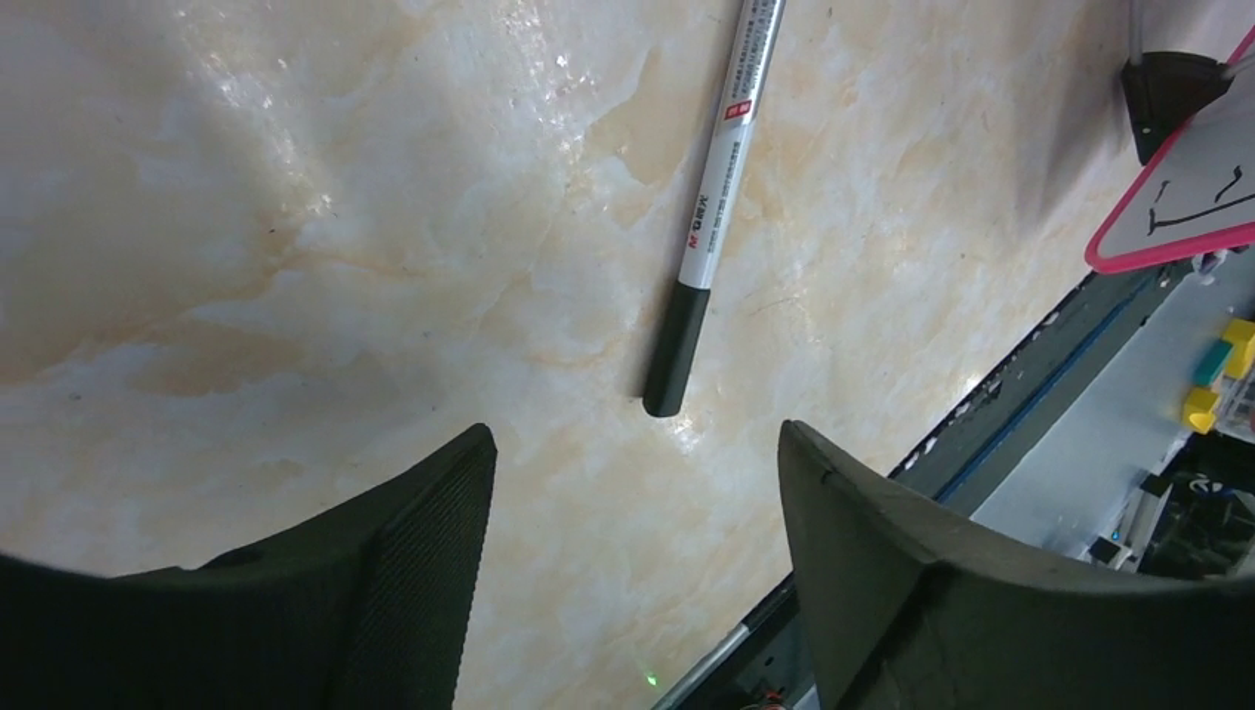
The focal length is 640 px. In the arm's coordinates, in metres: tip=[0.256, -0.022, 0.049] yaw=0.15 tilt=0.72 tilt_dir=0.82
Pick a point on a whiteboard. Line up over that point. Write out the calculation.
Whiteboard: at (1183, 215)
Where the gripper would land: (558, 374)
Gap right in the image ≈ 0.271 m
Gap up in the image ≈ 0.021 m
Image right, in the arm's axes = (cos(yaw), sin(yaw)) = (cos(0.15), sin(0.15)) = (0.989, 0.149)
Image up, in the arm's axes = (-sin(yaw), cos(yaw)) = (-0.149, 0.989)
Move = gap right · image right + gap up · image up = 0.271 · (0.989, 0.149) + 0.021 · (-0.149, 0.989) = (0.265, 0.061) m
Target = tip + move = (0.256, -0.022) + (0.265, 0.061) = (0.521, 0.039) m
Distance to move = √(0.265² + 0.061²) = 0.272 m
Lined up already (within 0.02 m)? 0.272 ≥ 0.02, so no
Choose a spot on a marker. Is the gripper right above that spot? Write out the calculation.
Marker: at (685, 317)
Where the gripper would land: (558, 374)
Gap right in the image ≈ 0.040 m
Gap up in the image ≈ 0.011 m
Image right, in the arm's axes = (cos(yaw), sin(yaw)) = (cos(0.15), sin(0.15)) = (0.989, 0.149)
Image up, in the arm's axes = (-sin(yaw), cos(yaw)) = (-0.149, 0.989)
Move = gap right · image right + gap up · image up = 0.040 · (0.989, 0.149) + 0.011 · (-0.149, 0.989) = (0.038, 0.017) m
Target = tip + move = (0.256, -0.022) + (0.038, 0.017) = (0.294, -0.005) m
Distance to move = √(0.038² + 0.017²) = 0.042 m
Lined up (within 0.02 m)? 0.042 ≥ 0.02, so no
